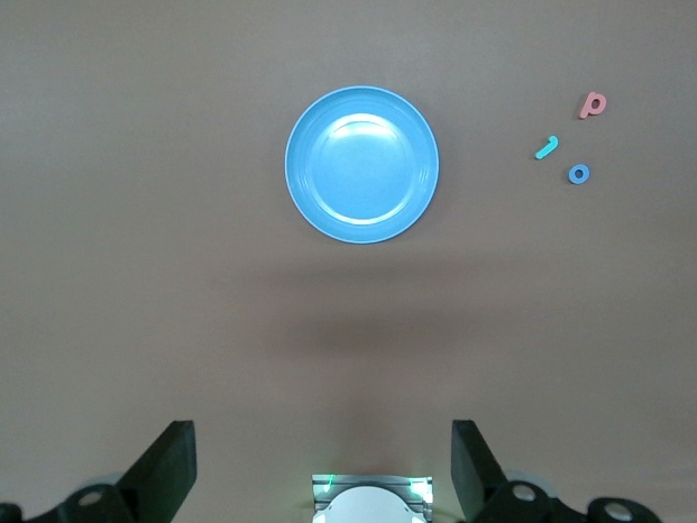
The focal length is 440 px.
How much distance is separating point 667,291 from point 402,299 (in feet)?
1.189

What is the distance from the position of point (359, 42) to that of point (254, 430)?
1.933ft

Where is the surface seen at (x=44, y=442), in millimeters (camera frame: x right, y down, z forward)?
(-515, 307, 732)

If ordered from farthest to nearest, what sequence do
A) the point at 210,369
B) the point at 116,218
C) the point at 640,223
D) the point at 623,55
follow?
the point at 210,369 > the point at 116,218 > the point at 640,223 > the point at 623,55

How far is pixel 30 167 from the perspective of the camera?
0.618 meters

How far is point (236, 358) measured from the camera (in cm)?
66.4

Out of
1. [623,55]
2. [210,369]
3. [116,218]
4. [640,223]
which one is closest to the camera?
[623,55]

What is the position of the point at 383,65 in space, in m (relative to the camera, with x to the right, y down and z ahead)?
(0.044, -0.247, 0.549)

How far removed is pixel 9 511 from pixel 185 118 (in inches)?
22.22

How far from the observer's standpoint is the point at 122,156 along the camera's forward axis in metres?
0.604

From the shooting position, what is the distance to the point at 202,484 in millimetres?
727

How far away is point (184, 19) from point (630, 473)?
0.908 meters

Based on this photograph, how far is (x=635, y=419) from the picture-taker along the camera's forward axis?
63.5 centimetres

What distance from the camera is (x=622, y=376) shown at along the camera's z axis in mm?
621

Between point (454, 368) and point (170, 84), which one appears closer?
point (170, 84)

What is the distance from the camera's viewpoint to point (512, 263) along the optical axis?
1.954ft

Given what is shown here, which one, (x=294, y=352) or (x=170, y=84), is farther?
(x=294, y=352)

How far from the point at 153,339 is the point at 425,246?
43.7cm

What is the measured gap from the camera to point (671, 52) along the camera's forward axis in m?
0.518

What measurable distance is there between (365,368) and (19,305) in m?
0.544

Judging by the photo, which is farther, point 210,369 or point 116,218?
point 210,369

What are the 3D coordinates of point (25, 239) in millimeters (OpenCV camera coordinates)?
(-481, -32, 646)

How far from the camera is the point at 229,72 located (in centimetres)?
56.6
